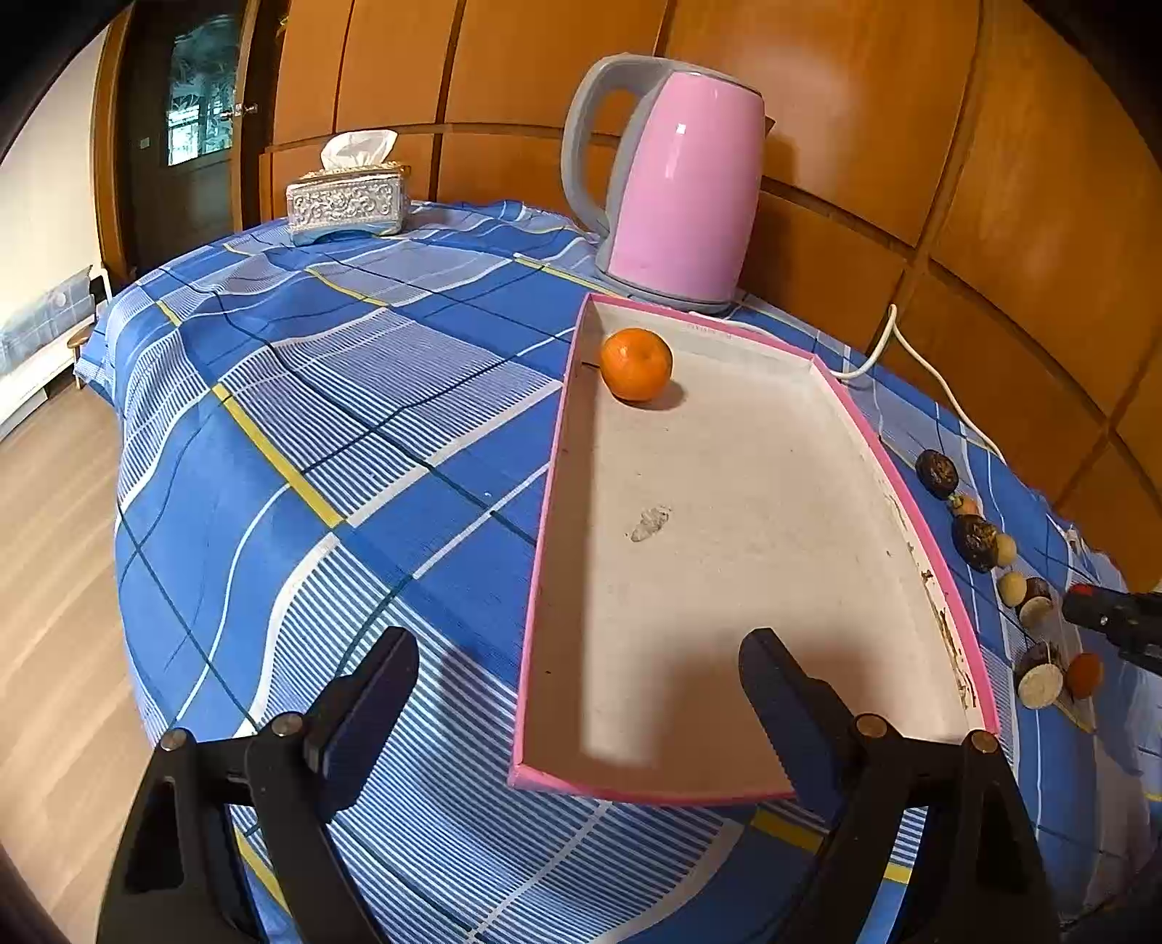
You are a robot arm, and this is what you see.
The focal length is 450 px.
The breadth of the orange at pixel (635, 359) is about 0.039 m.
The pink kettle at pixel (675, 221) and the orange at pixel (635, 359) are 0.201 m apart.
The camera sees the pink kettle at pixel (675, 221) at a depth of 0.323 m.
